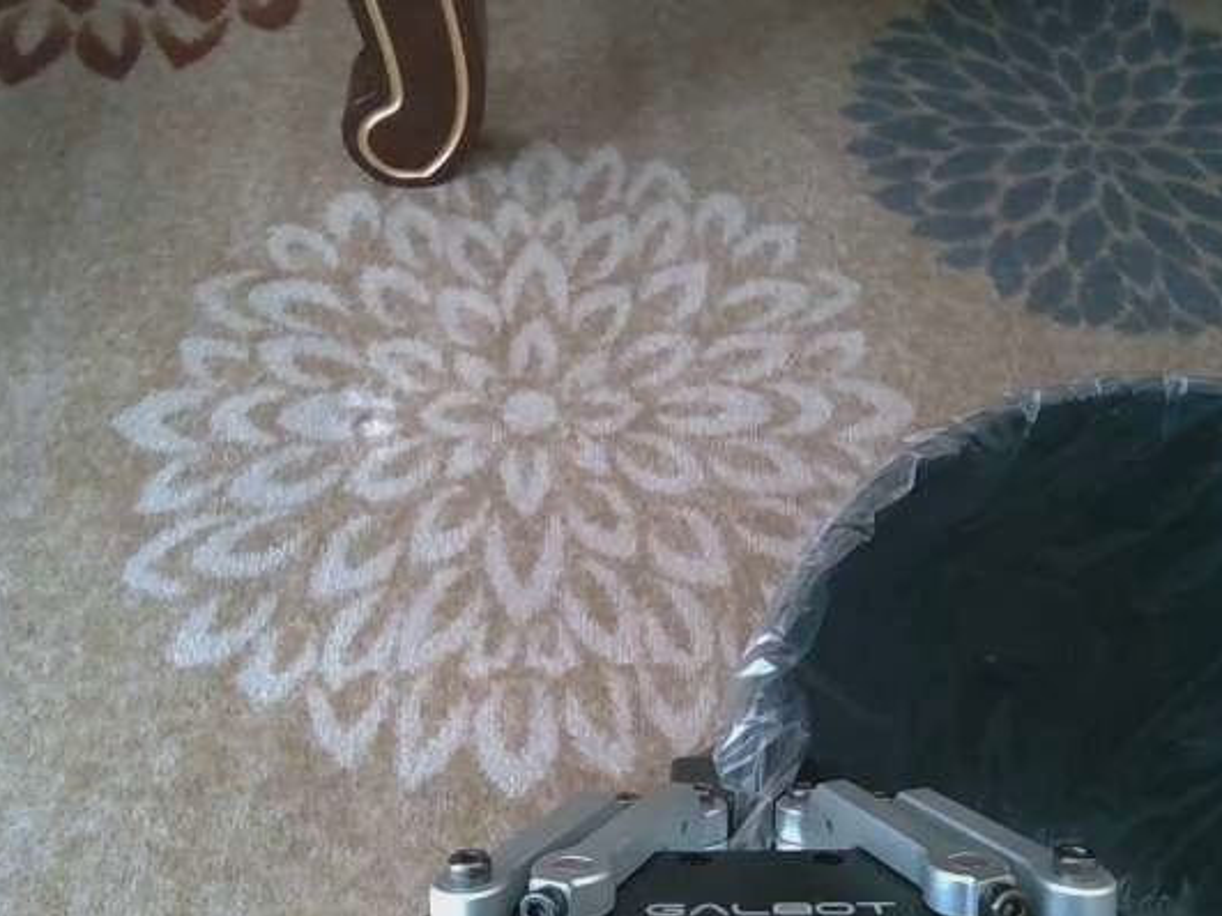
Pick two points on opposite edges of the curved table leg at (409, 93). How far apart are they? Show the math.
Real size ≈ 8.7 cm
Opposite edges: (350, 93), (484, 93)
Size in pixels = 484 − 350 = 134 px
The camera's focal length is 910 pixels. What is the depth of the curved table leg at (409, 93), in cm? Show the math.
Depth = focal length × real size ÷ size in pixels = 910 × 8.7 ÷ 134 = 59.1 cm
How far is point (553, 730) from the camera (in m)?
0.454
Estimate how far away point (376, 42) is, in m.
0.523
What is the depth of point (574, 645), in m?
0.474
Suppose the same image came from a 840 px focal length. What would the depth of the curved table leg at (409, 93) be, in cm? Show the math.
Depth = focal length × real size ÷ size in pixels = 840 × 8.7 ÷ 134 = 54.5 cm
